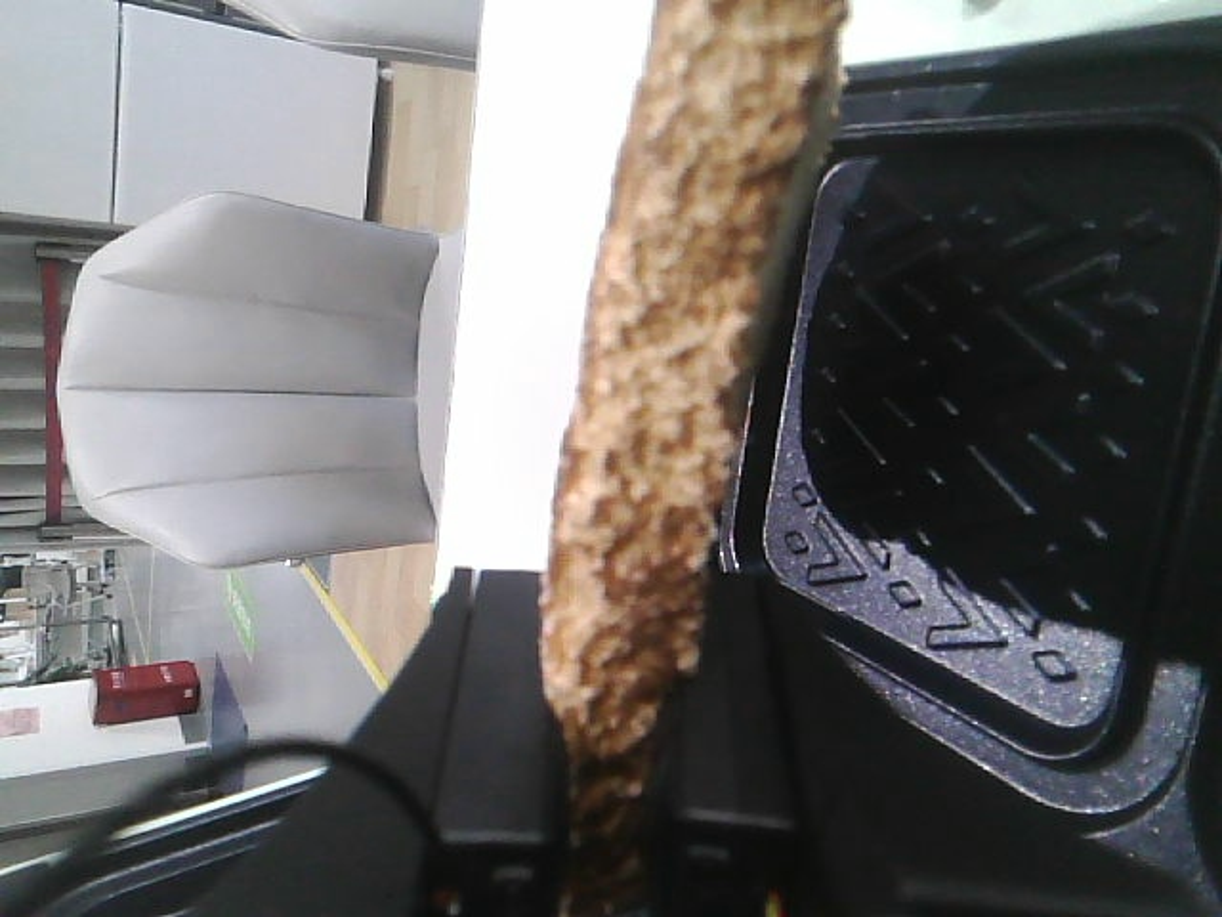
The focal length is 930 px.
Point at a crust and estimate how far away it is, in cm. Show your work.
Position in the image: (667, 384)
Endpoints: (567, 425), (734, 465)
Size in pixels = √((734 − 567)² + (465 − 425)²) = 172 px
True size ≈ 1.5 cm
Depth = focal length × true size ÷ size in pixels = 930 × 1.5 ÷ 172 = 8.1 cm
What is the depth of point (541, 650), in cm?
9.1
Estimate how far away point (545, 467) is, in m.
0.43
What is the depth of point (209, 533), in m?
1.20
